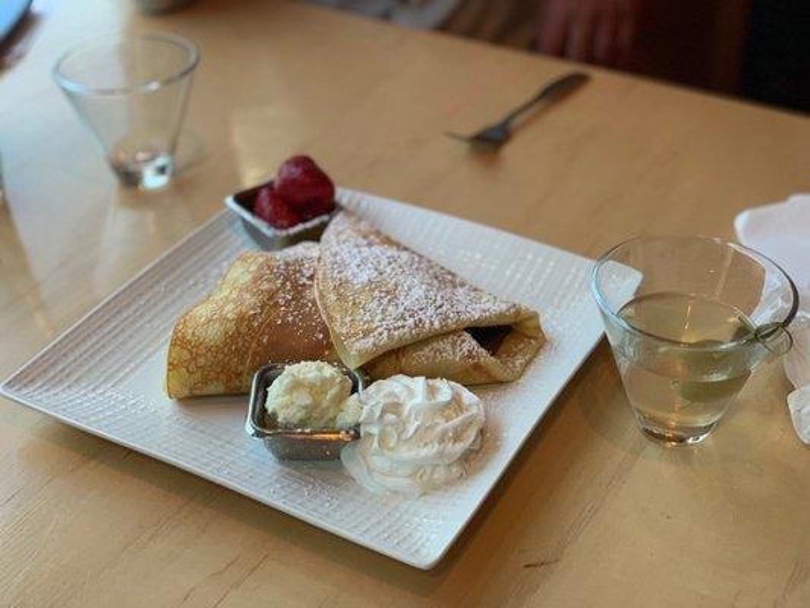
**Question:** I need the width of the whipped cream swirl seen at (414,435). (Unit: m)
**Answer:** Probably around 0.079 m.

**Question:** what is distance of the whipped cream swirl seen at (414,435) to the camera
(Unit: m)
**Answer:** About 0.796 m from the camera.

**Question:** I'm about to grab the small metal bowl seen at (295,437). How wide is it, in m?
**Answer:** Best guess: 0.058 m.

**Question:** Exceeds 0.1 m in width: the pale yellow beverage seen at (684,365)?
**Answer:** No

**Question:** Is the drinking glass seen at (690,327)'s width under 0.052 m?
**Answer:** No

